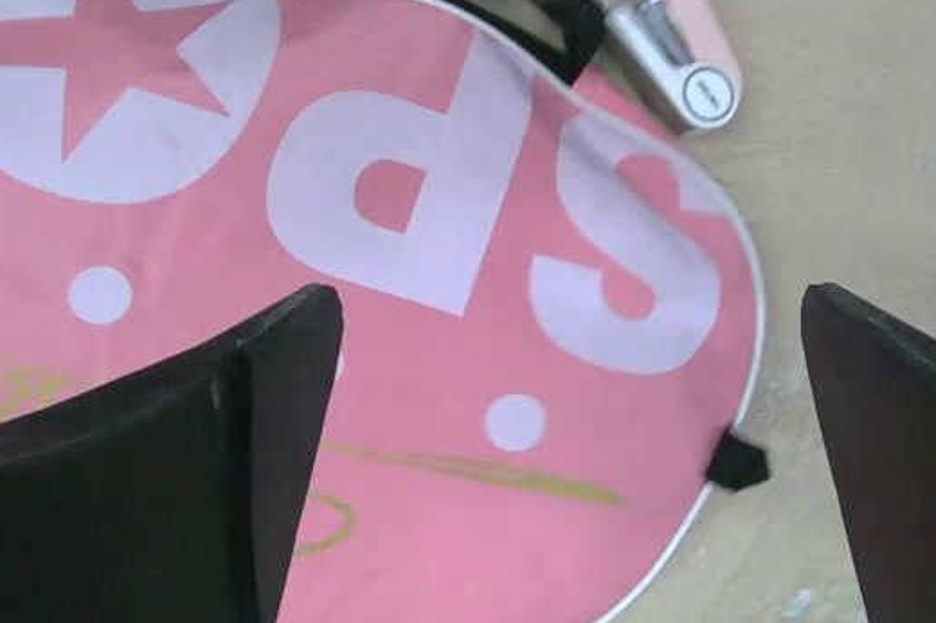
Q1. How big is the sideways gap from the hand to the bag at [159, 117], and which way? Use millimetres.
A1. 132 to the left

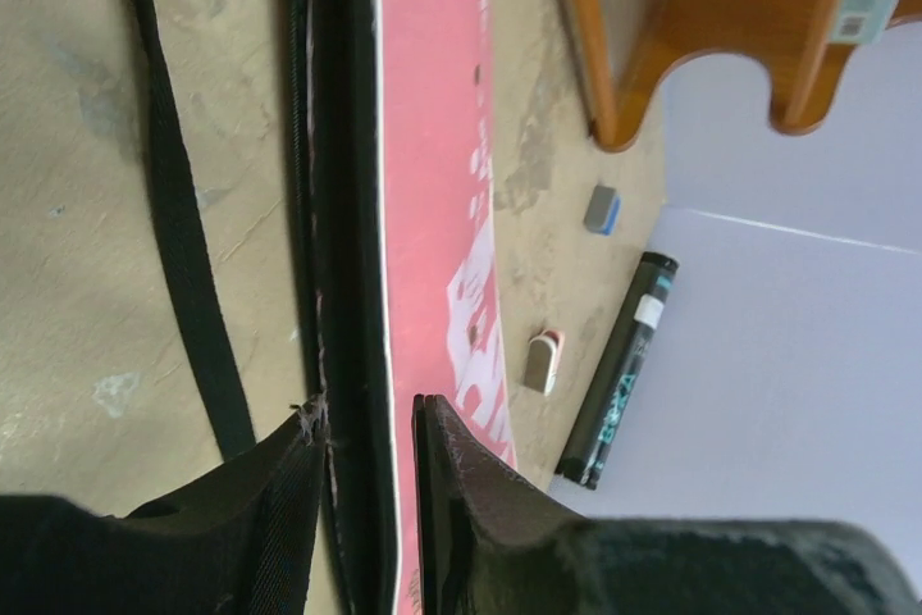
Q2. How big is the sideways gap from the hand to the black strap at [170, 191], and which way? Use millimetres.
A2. 72 to the left

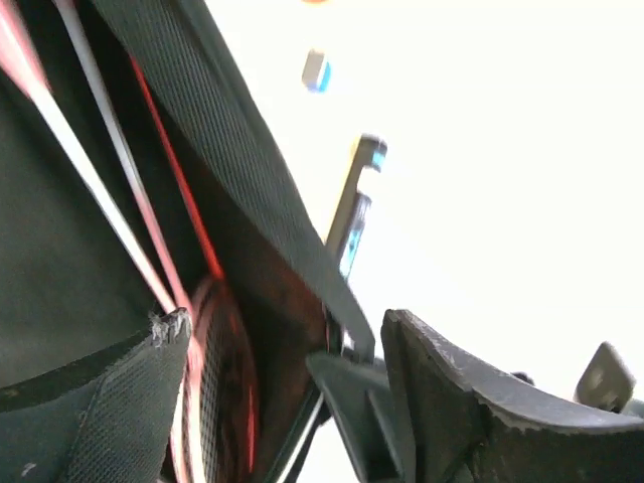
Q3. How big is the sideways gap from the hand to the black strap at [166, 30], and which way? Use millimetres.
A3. 39 to the left

